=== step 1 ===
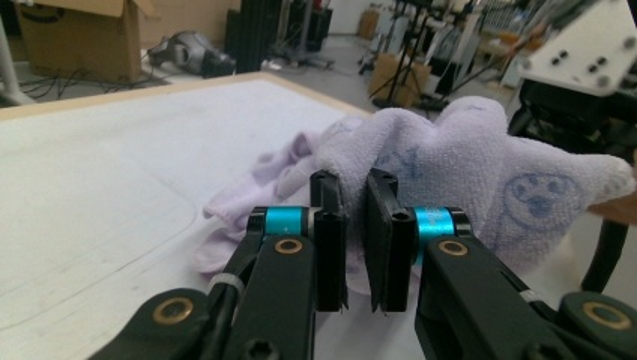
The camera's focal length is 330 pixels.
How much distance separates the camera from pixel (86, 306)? 0.174 m
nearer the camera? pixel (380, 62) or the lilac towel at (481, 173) The lilac towel at (481, 173)
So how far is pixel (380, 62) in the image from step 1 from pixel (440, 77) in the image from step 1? 0.767 m
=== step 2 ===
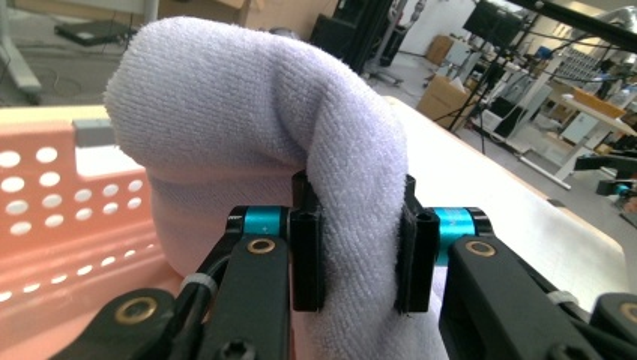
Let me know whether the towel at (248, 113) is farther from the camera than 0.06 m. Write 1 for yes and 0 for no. 1
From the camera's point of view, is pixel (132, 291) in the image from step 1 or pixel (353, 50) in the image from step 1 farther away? Pixel (353, 50) in the image from step 1
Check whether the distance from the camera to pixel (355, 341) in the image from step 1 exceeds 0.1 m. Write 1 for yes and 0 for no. 1
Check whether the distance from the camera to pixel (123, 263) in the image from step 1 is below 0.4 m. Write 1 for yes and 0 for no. 1
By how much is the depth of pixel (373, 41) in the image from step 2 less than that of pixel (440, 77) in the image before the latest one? 1.728 m
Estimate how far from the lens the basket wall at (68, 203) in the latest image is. 0.194 m
